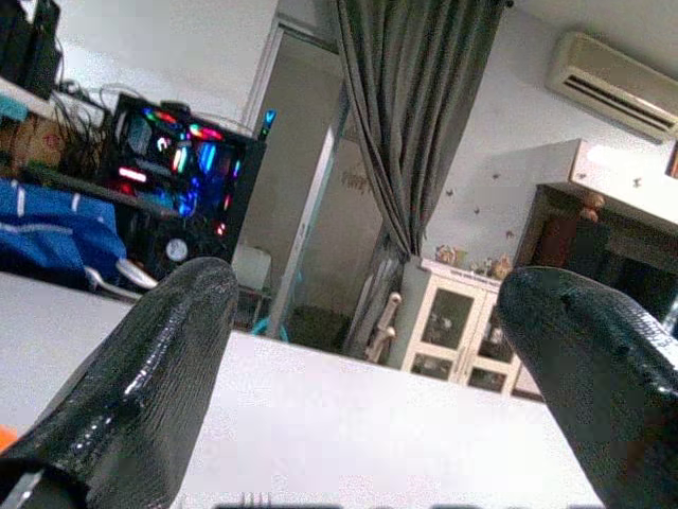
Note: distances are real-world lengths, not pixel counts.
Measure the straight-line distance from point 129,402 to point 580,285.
Approx. 3.1 in.
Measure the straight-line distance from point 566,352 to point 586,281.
Approx. 0.6 in.
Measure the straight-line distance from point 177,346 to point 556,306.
Approx. 2.7 in.
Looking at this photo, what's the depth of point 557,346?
Approx. 3.2 in.
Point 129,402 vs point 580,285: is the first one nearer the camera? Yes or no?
Yes.
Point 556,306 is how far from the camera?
Approx. 3.2 in.
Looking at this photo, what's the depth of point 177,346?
Approx. 2.7 in.
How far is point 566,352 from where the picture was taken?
Approx. 3.1 in.
